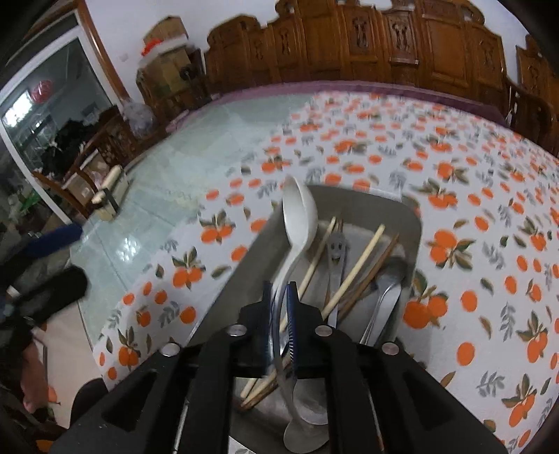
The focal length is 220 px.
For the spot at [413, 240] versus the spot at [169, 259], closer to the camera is the spot at [413, 240].
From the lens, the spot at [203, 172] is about 400mm away.
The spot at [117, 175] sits 460mm from the camera.
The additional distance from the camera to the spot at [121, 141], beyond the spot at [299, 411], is 880mm.
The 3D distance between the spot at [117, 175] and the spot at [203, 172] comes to 307mm.
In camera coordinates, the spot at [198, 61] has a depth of 1345mm.
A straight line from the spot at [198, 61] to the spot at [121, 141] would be 1052mm long.
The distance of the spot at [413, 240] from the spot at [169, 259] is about 286mm.
